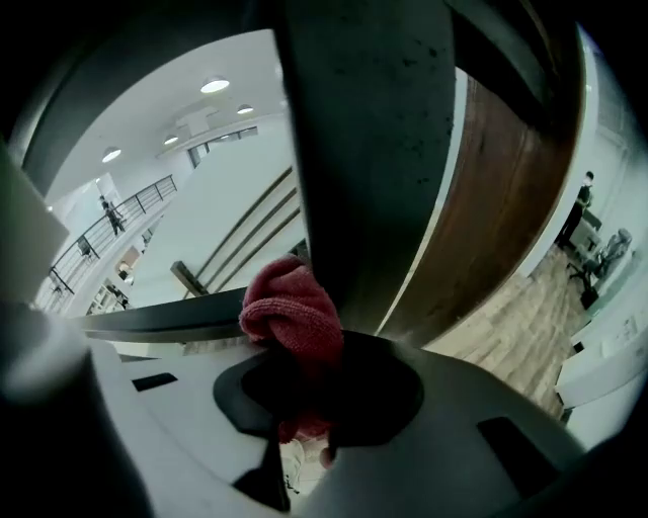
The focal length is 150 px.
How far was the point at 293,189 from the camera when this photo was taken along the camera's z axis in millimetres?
1472

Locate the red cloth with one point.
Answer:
(292, 310)

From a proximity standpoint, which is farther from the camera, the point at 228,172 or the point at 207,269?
the point at 207,269

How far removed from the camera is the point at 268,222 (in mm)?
1631

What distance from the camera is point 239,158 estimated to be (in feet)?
3.849

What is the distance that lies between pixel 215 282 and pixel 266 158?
1860 millimetres

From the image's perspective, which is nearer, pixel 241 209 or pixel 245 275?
pixel 241 209

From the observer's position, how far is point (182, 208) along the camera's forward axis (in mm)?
1309

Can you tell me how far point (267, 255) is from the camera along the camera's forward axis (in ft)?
6.211

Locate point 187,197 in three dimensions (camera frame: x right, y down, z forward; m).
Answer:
(-1.402, -0.600, 1.260)

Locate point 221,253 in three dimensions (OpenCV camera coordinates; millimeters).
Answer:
(-1257, -16, 1737)

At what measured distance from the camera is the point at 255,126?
522.8 centimetres

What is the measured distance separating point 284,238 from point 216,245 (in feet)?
2.802

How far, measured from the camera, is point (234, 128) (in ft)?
15.798

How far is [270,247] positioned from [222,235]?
59.6 cm

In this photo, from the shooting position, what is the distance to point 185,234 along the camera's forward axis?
1486mm

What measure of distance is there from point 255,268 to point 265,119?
22.012ft
